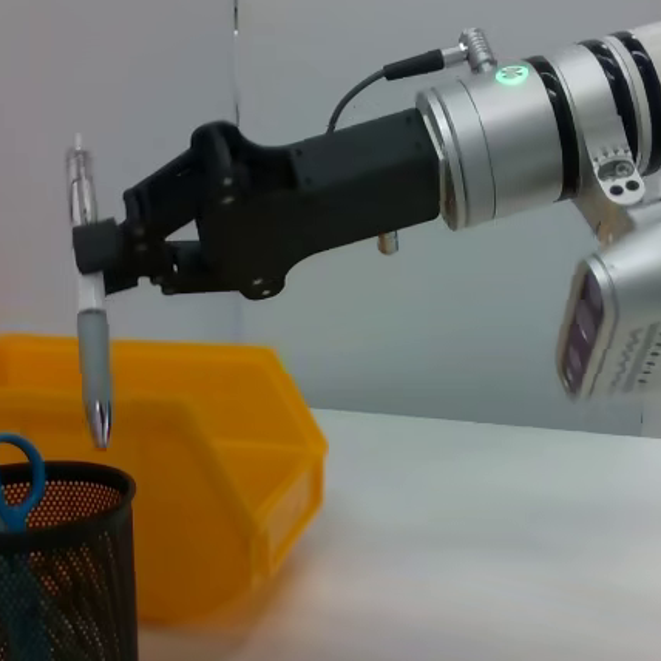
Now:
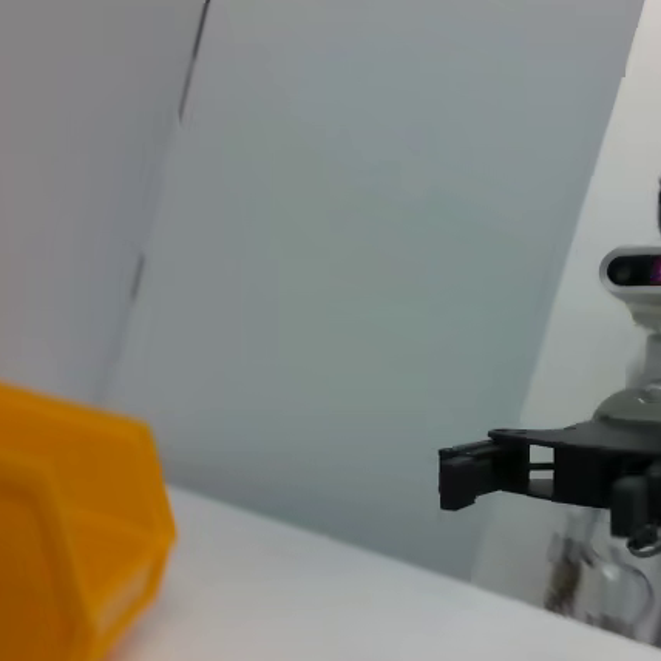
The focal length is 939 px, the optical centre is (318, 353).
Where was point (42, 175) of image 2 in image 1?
[126, 139]
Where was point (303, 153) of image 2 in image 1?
[371, 50]
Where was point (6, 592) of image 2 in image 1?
[179, 520]
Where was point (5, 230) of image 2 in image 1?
[106, 201]
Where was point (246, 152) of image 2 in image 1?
[315, 65]
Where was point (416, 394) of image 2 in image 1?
[542, 263]
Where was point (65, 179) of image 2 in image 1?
[149, 139]
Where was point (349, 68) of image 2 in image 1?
out of view
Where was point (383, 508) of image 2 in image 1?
[535, 383]
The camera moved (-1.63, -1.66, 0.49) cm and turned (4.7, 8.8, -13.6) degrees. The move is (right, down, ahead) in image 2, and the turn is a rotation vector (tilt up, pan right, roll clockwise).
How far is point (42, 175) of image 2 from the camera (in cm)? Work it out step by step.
In image 1: (126, 139)
Lens distortion: small
Without the rotation = (126, 139) rotated by (-4.7, -8.8, 13.6) degrees = (25, 154)
Disparity in y = 154 − 175 = -21 px
Pixels from centre = 154 − 353 = -199 px
Depth = (focal length × move down − pixels from centre × move ahead) ÷ disparity = (939 × (-1.66) − (-199) × 0.49) ÷ (-21) = (-1558.74 − (-97.51)) ÷ (-21) = -1461.23 ÷ (-21) = 69.6 cm
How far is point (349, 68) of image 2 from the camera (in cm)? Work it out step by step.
In image 1: out of view, so can't triangulate
Estimated depth ≈ 88.5 cm
